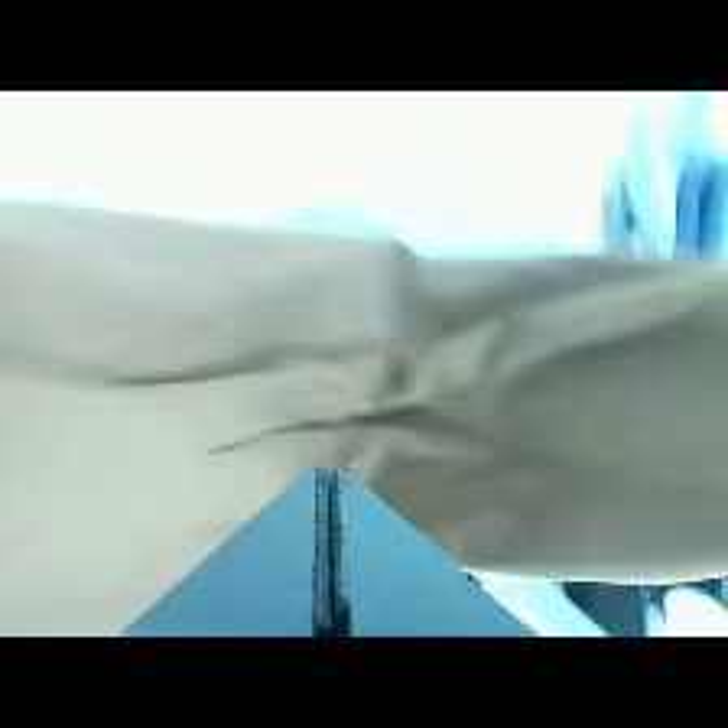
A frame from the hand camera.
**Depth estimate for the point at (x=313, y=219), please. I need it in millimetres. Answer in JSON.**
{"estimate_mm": 377}

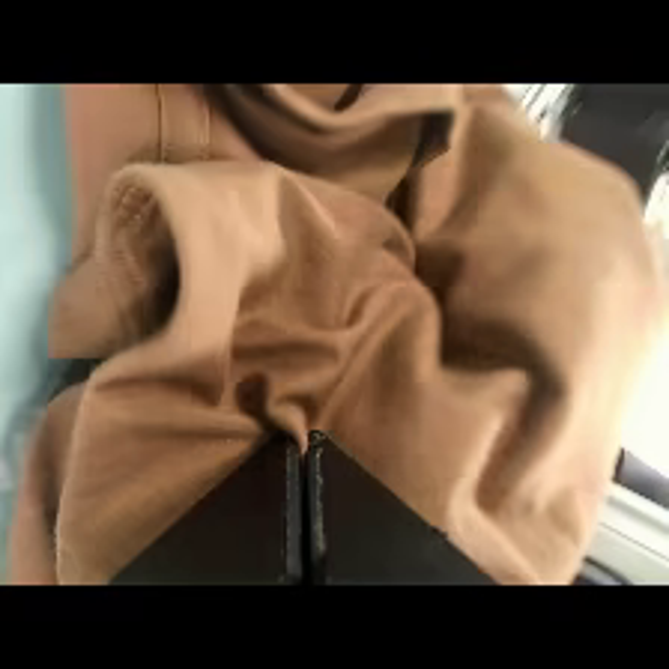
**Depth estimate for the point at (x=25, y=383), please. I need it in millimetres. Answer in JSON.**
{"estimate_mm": 196}

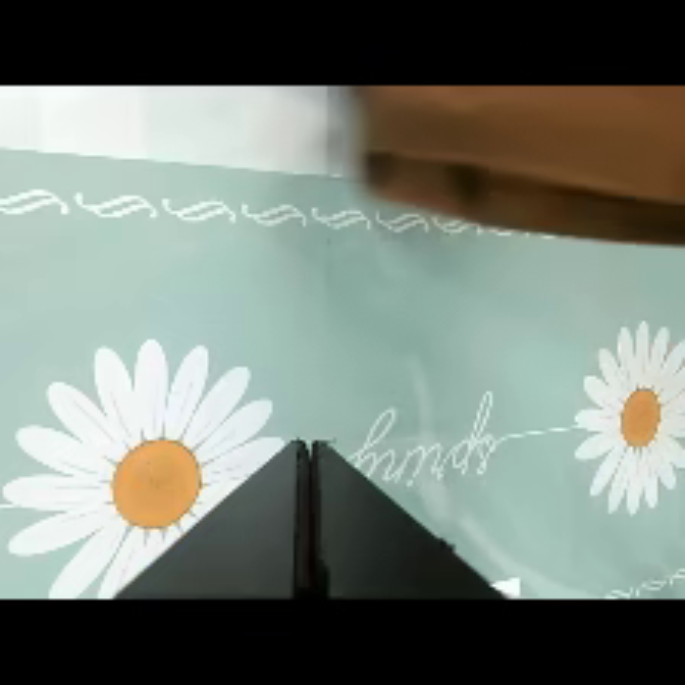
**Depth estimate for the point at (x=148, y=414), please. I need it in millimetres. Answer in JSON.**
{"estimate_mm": 298}

